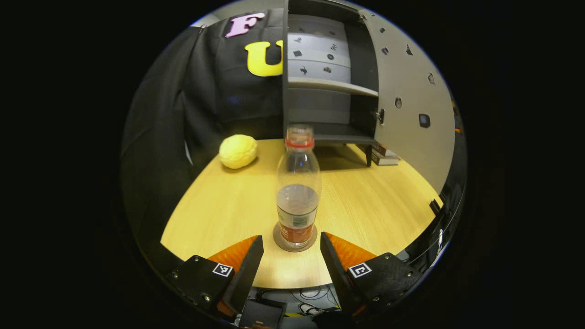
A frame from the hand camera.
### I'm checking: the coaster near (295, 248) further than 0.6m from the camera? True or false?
false

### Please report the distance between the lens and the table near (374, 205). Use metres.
0.372

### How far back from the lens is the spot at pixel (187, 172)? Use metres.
0.965

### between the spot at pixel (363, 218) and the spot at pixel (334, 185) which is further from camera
spot at pixel (334, 185)

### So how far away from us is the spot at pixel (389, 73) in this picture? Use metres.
0.306

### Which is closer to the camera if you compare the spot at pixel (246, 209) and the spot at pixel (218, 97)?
spot at pixel (246, 209)

